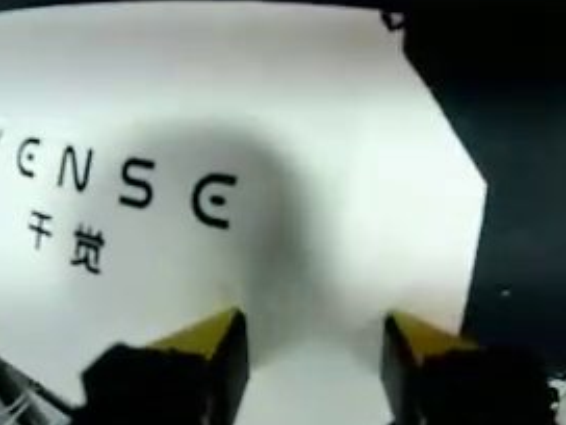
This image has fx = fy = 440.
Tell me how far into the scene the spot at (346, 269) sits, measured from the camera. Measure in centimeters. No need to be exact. Looks like 13cm.
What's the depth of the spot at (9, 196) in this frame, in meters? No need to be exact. Close to 0.16m.
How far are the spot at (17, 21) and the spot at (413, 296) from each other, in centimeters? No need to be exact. It comes to 20cm.
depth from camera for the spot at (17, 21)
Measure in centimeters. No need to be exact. Estimated at 16cm.
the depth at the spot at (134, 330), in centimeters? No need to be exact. Somewhere near 14cm.
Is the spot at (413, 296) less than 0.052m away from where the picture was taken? No.
